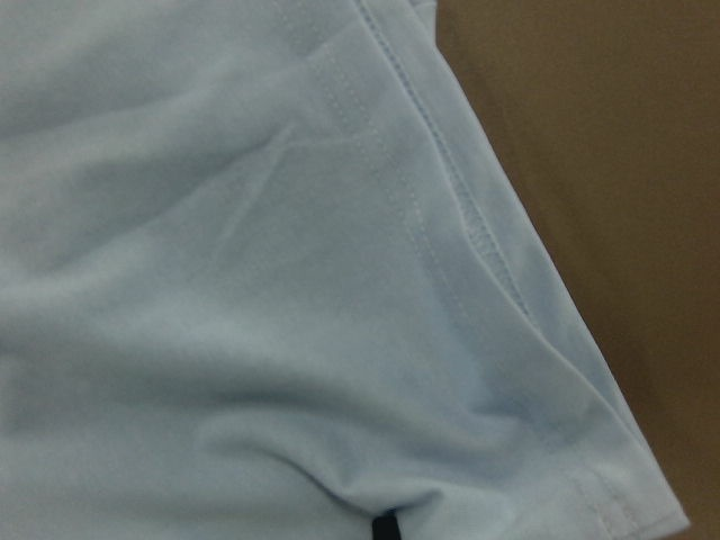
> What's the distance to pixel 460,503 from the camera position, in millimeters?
~149 mm.
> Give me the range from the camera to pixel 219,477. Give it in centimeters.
~15.2 cm.
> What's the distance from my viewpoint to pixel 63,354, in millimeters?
~154 mm.
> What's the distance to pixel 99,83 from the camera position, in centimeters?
~15.6 cm.
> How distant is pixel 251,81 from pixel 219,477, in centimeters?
~11.7 cm.
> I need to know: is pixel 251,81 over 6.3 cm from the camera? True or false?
True.
